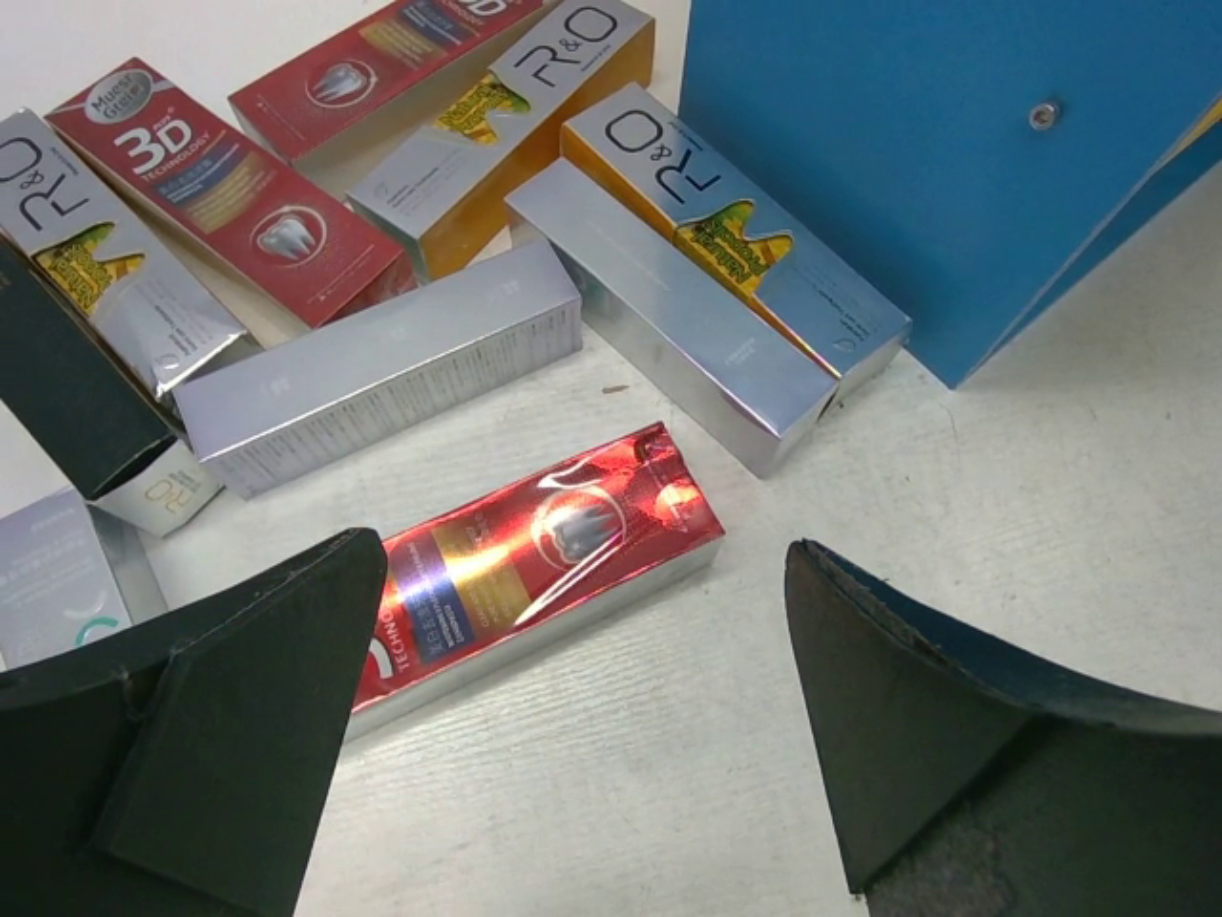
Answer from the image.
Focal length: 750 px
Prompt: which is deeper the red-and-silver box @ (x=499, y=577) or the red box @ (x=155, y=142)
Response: the red box

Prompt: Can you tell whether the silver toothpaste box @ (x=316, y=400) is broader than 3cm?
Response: yes

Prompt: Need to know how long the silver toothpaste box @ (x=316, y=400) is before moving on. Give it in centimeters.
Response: about 16.5cm

